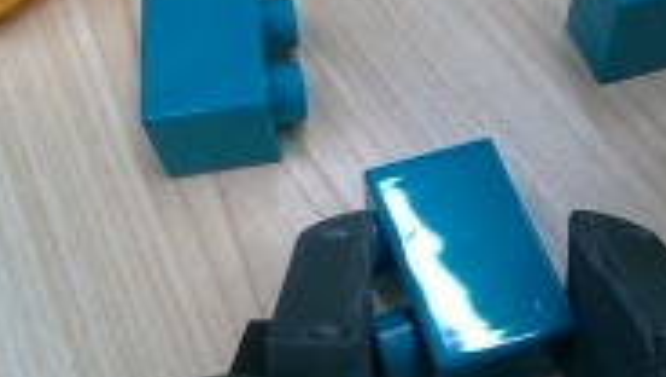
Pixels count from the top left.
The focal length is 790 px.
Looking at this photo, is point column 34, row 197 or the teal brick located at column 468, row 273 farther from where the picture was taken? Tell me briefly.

Point column 34, row 197, by depth.

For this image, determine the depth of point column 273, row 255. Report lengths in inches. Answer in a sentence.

The camera is 4.8 inches from point column 273, row 255.

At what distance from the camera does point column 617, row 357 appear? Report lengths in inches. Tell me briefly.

Roughly 2.9 inches.

